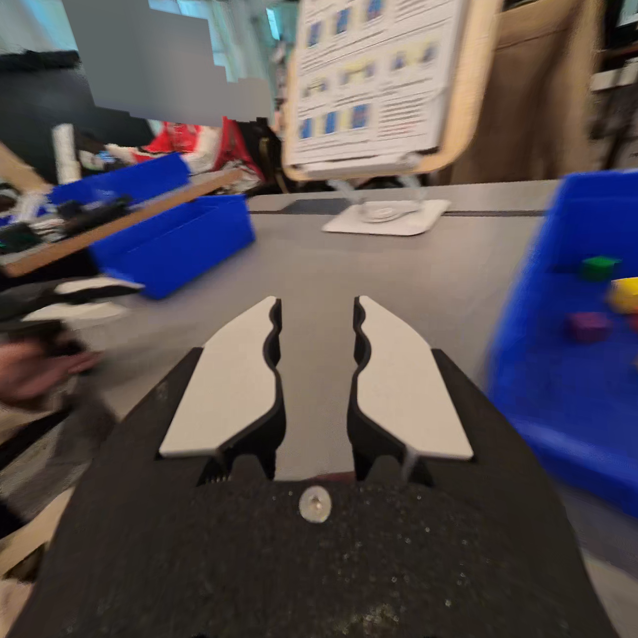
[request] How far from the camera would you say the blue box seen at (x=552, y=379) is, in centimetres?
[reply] 22 cm
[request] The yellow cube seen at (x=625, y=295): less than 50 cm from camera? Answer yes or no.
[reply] yes
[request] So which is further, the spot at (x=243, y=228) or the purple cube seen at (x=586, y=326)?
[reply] the spot at (x=243, y=228)
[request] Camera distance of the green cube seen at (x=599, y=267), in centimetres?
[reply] 28 cm
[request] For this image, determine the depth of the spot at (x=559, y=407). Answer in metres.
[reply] 0.20 m
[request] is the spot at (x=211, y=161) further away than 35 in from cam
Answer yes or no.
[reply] yes
